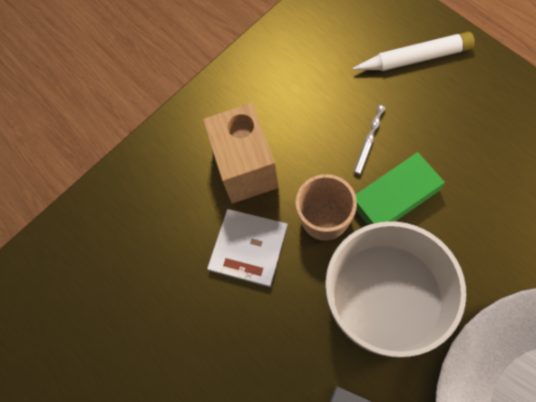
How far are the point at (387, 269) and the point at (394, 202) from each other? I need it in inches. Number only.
2.3
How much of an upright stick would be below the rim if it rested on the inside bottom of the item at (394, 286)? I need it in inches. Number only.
1.9
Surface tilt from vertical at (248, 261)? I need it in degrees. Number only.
82
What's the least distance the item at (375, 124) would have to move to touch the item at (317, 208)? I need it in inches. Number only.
1.1
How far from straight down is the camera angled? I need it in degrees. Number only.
18
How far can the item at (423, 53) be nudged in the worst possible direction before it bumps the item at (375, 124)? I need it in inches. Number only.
1.4
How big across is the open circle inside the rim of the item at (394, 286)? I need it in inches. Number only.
3.8
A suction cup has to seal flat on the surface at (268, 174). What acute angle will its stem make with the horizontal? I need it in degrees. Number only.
0
